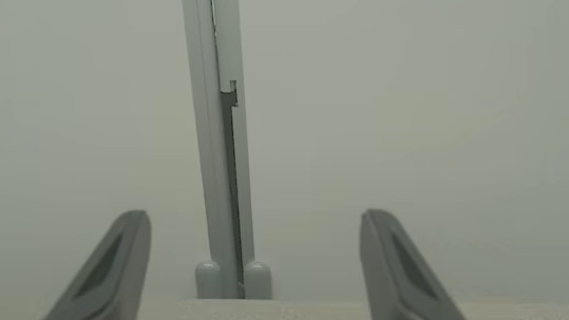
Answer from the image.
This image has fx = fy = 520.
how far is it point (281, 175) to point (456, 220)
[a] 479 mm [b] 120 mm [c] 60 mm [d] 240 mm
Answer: d
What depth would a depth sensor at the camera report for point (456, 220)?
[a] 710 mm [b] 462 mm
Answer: a
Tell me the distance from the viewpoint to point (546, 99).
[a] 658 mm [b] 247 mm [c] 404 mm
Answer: a
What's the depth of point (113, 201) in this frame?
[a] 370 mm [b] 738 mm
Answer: b
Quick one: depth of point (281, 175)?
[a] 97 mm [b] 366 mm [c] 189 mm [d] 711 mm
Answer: d
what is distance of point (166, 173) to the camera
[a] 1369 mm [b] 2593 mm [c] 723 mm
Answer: c
